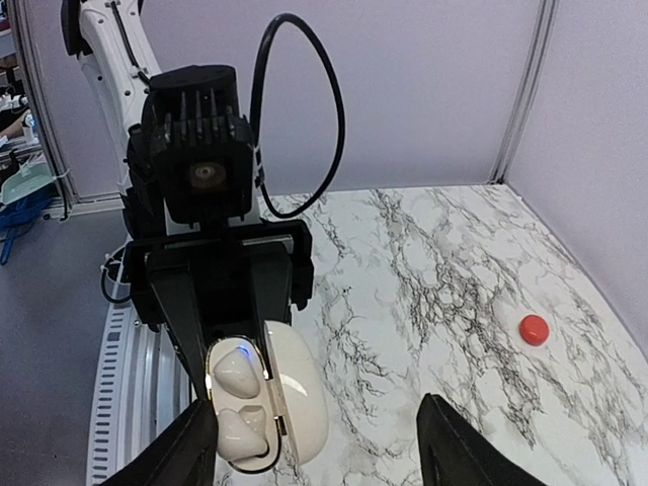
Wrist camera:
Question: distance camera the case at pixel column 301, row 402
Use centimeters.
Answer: The camera is 10.2 centimeters from the case at pixel column 301, row 402.

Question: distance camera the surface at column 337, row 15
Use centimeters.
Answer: The camera is 52.7 centimeters from the surface at column 337, row 15.

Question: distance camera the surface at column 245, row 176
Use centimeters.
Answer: The camera is 12.4 centimeters from the surface at column 245, row 176.

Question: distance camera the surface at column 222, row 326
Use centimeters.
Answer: The camera is 19.1 centimeters from the surface at column 222, row 326.

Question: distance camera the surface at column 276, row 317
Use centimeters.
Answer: The camera is 14.8 centimeters from the surface at column 276, row 317.

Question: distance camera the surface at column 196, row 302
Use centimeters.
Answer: The camera is 14.7 centimeters from the surface at column 196, row 302.

